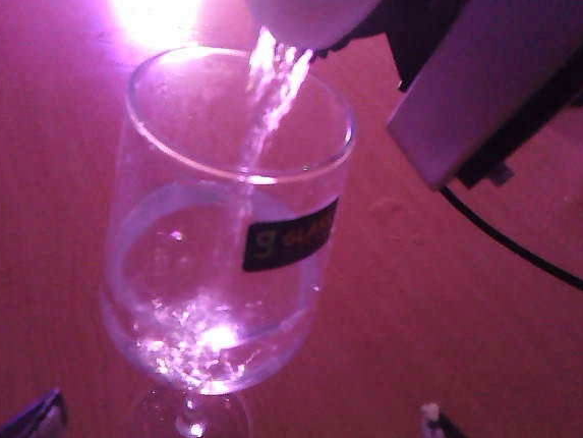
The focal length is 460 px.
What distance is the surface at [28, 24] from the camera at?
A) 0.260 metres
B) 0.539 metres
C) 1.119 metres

B) 0.539 metres

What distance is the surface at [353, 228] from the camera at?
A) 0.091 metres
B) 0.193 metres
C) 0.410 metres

C) 0.410 metres

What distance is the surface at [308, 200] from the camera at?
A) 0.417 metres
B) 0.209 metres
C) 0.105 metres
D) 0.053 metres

C) 0.105 metres

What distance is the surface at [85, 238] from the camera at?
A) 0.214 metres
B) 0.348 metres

B) 0.348 metres

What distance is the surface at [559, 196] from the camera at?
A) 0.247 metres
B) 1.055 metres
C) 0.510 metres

C) 0.510 metres

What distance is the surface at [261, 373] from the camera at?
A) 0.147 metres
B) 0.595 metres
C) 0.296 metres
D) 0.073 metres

A) 0.147 metres

